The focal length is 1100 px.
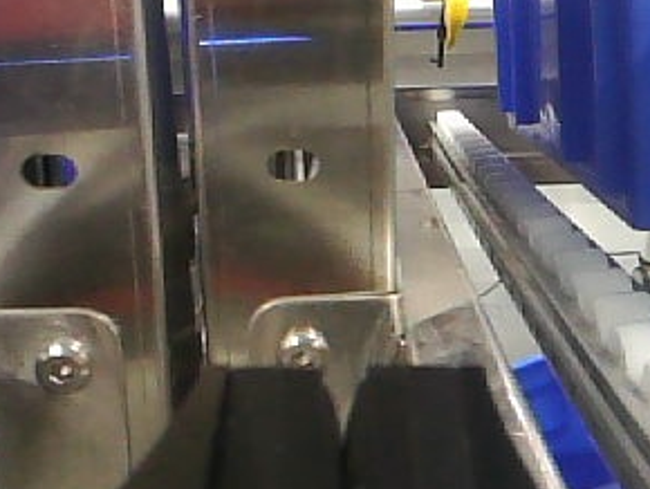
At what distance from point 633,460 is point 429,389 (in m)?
0.252

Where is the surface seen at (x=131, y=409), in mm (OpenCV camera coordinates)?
(-49, 41, 283)

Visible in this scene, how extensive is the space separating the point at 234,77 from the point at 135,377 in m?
0.080

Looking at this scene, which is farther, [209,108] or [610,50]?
[610,50]

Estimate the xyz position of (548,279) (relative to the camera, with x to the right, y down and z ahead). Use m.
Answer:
(0.103, 0.016, 0.523)

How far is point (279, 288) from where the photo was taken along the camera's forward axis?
0.280m

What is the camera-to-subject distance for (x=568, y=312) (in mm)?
473

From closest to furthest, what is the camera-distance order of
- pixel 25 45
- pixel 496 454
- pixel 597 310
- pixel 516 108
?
pixel 496 454, pixel 25 45, pixel 597 310, pixel 516 108

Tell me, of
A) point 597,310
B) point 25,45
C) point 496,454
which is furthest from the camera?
point 597,310

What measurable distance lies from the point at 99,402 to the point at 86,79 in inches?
3.26

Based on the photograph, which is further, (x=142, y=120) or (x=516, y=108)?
(x=516, y=108)

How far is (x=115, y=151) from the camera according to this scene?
0.844 feet

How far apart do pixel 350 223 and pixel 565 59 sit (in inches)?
14.72

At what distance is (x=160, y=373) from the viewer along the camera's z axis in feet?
0.928

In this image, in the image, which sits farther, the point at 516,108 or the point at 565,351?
the point at 516,108

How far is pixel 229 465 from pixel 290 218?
0.574 ft

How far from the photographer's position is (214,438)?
0.340 feet

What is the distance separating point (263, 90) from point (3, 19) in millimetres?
61

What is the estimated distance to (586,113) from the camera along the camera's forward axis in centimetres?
58.3

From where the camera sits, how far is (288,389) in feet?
0.368

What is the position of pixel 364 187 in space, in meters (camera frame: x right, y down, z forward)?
(0.009, -0.014, 0.275)

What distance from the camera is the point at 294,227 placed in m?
0.274

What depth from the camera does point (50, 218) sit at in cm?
26.4
